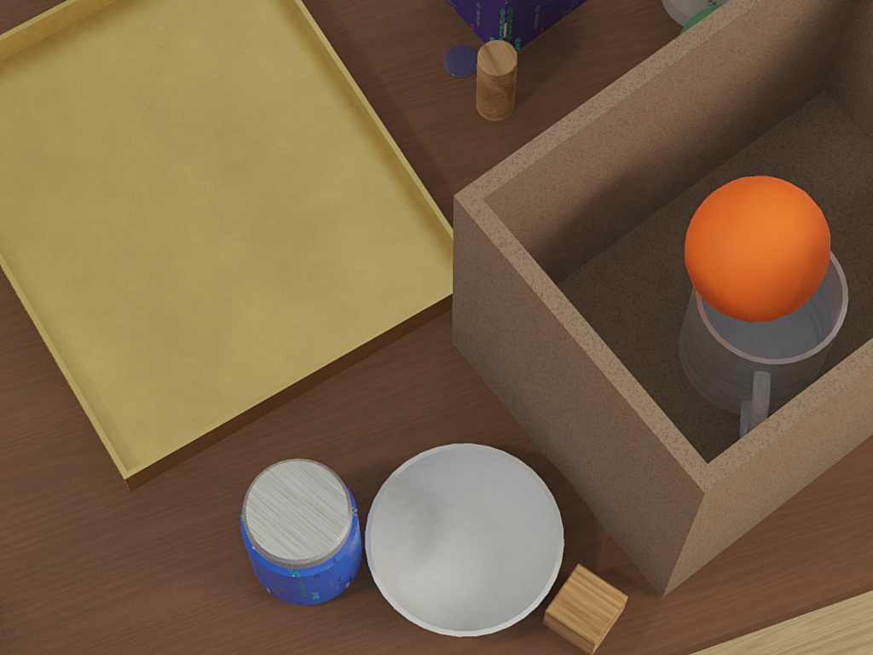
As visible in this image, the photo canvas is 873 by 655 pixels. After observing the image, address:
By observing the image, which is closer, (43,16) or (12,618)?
(12,618)

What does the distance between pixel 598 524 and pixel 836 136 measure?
11.61 inches

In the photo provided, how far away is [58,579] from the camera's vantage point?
49.91 inches

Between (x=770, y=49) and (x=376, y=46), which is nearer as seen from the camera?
(x=770, y=49)

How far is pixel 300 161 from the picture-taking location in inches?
53.43

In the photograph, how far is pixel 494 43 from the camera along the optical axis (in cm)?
131.8

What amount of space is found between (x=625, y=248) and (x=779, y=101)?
130 millimetres

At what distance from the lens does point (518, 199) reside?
114.9 cm

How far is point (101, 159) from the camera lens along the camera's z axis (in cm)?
135.8

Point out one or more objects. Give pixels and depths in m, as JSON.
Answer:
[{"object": "bowl", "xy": [464, 540], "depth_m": 1.271}, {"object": "block", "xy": [585, 609], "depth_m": 1.226}]

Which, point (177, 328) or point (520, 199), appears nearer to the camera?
point (520, 199)

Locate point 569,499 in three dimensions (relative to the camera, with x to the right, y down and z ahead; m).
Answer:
(0.079, 0.102, 1.284)

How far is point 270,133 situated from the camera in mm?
1364

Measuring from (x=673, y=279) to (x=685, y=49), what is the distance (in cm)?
22.2

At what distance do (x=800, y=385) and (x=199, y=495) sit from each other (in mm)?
360

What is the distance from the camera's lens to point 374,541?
124.7 centimetres

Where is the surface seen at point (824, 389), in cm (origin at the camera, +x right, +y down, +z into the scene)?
(19.3, 3.1, 107.5)

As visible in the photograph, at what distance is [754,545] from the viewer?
127.4cm
